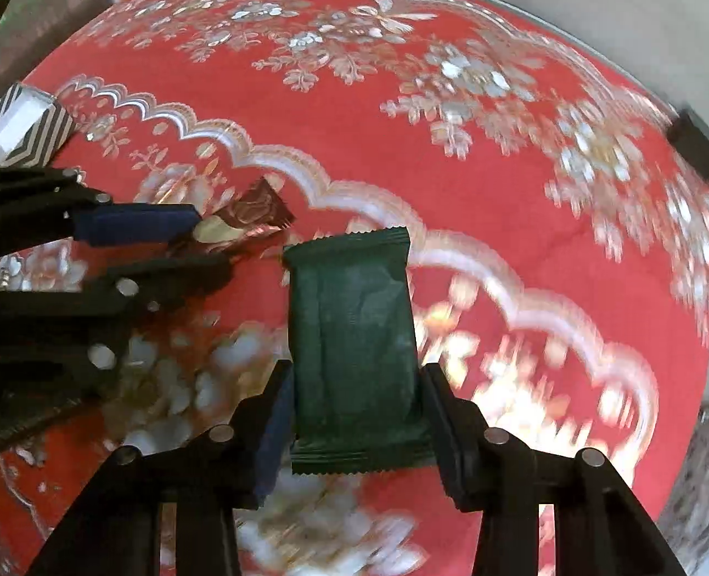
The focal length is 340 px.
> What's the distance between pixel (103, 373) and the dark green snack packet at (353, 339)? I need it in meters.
0.082 meters
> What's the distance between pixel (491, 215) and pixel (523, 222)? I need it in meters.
0.018 meters
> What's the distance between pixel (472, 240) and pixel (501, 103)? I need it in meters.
0.110 meters
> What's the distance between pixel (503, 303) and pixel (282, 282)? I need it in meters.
0.095 meters
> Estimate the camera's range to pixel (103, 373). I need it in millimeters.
69 millimeters
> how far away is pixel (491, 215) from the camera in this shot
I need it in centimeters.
15.1 centimeters
